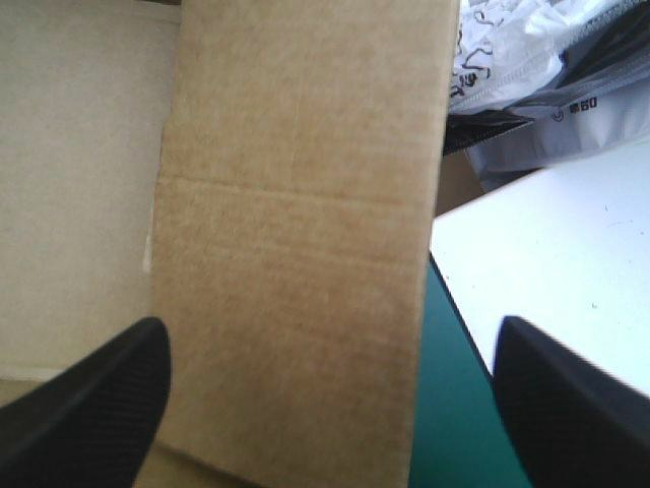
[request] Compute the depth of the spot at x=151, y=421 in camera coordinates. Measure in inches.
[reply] 4.3in, roughly.
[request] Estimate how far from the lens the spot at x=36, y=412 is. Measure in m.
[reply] About 0.079m from the camera.
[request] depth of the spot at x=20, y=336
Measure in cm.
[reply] Close to 22.6cm.
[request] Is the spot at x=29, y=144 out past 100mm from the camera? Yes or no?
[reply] Yes
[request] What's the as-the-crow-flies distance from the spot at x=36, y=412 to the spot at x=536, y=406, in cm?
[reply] roughly 9.0cm
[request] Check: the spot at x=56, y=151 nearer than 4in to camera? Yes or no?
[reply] No
